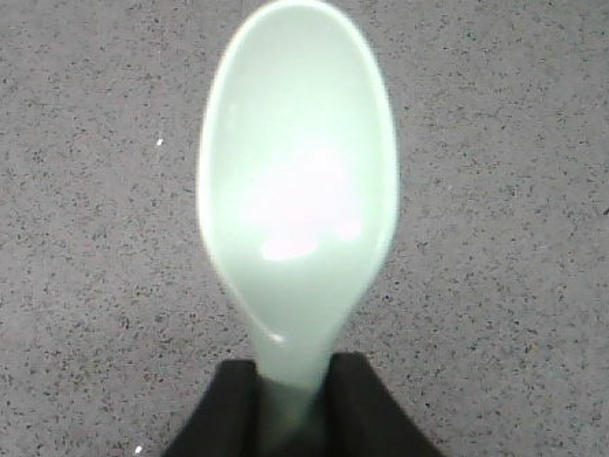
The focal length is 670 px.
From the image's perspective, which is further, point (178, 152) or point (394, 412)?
point (178, 152)

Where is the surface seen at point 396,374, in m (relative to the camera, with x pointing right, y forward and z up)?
(0.055, 0.409, -0.088)

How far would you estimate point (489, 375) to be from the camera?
411 millimetres

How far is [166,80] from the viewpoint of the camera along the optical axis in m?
0.485

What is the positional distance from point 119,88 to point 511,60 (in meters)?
0.286

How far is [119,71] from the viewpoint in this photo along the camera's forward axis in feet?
1.595

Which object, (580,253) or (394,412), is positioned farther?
(580,253)

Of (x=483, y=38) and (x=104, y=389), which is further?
(x=483, y=38)

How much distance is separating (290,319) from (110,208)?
348 mm

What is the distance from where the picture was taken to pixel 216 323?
1.360 feet

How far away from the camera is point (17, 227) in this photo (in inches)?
17.07

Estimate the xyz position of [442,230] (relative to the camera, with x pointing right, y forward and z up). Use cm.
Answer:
(9.1, 44.9, -0.1)

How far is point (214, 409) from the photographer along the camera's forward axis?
0.096 metres

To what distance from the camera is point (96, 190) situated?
44.7 cm

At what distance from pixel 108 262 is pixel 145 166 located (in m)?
0.072

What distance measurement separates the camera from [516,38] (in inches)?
20.34

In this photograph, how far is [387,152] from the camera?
0.130m

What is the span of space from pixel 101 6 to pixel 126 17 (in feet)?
0.071

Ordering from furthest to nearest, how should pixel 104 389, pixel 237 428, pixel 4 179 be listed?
pixel 4 179 > pixel 104 389 > pixel 237 428

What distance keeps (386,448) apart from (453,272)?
0.361m

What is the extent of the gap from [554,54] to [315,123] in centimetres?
43.8

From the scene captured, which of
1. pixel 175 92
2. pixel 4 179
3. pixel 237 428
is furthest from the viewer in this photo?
pixel 175 92

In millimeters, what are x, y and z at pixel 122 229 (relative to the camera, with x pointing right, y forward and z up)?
(-118, 437, 0)
